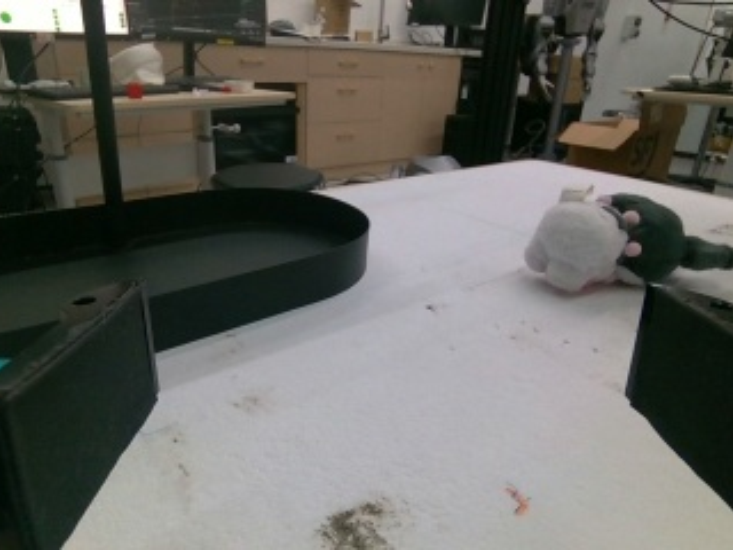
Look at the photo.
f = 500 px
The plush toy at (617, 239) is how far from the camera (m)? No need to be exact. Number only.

0.30

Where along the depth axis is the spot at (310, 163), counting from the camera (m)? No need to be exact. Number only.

3.03

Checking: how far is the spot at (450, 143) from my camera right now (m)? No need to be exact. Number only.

3.34

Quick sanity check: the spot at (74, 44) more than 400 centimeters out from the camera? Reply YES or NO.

NO.

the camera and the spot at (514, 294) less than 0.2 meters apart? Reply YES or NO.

NO.

